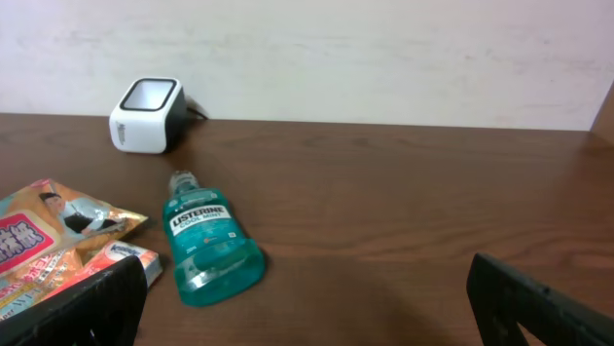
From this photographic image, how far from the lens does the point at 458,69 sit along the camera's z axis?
54.5 cm

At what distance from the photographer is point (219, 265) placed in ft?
0.859

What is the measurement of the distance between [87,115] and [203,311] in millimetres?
531

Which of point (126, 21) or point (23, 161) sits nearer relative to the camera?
point (23, 161)

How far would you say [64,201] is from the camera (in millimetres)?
315

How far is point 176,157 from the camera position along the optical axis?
0.474 m

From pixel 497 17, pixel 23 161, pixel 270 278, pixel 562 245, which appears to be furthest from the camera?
pixel 497 17

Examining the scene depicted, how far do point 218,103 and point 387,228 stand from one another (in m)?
0.390

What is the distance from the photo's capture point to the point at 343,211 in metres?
0.375

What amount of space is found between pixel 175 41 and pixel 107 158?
0.222 meters

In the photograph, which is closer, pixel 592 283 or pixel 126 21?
pixel 592 283

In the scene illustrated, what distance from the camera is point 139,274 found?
8.7cm

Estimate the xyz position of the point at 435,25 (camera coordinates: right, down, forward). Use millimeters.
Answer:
(208, -238, 509)

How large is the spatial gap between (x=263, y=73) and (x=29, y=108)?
466 millimetres

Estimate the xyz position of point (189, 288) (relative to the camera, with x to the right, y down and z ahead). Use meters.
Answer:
(-0.095, 0.093, 0.253)

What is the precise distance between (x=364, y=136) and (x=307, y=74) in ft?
0.480

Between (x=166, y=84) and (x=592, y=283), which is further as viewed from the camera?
(x=166, y=84)

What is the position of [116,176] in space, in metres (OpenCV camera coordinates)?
(-0.260, 0.005, 0.425)

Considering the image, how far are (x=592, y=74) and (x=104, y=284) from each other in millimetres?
746

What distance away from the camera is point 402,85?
1.833 feet

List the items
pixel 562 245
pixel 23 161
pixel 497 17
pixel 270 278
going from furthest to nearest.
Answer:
pixel 497 17, pixel 23 161, pixel 562 245, pixel 270 278

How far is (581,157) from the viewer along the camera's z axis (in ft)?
1.677

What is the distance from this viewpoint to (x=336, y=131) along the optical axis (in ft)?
1.859
